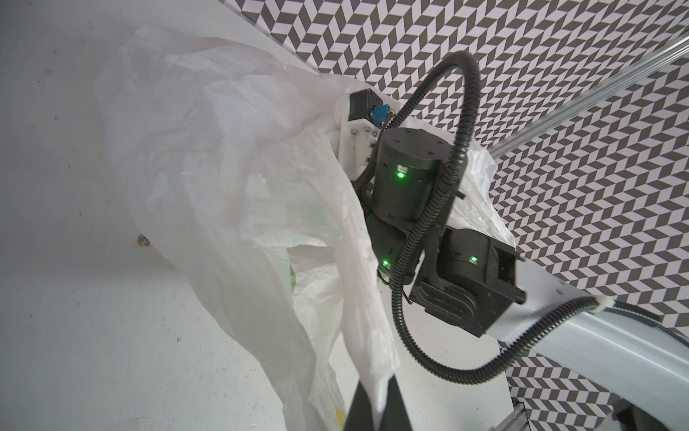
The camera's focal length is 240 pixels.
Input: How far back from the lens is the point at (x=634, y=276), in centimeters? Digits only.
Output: 56.9
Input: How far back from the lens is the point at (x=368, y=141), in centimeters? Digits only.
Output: 25.5
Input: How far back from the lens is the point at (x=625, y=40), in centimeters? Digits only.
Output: 54.7
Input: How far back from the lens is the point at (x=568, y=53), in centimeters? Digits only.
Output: 55.8
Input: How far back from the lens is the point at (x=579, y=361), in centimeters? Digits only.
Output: 18.9
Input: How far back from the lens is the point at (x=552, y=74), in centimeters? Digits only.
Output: 60.2
